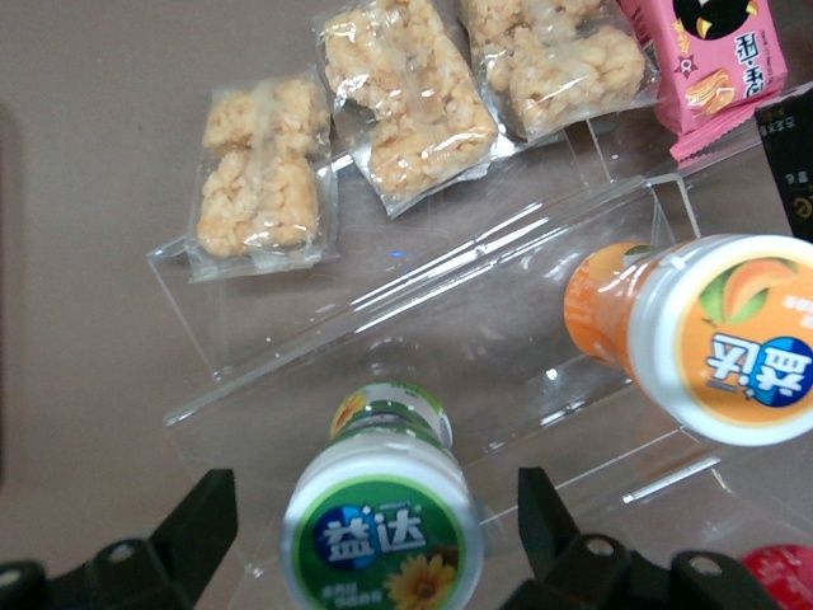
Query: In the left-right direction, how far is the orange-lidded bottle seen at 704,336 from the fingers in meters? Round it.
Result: 0.08 m to the right
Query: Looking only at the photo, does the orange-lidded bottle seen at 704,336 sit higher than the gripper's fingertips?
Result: yes
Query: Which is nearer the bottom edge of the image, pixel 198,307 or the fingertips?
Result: the fingertips
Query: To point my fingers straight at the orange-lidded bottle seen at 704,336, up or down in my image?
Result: up
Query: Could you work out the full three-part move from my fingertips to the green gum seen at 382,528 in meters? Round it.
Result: 0.00 m to the right, 0.00 m down and 0.03 m back
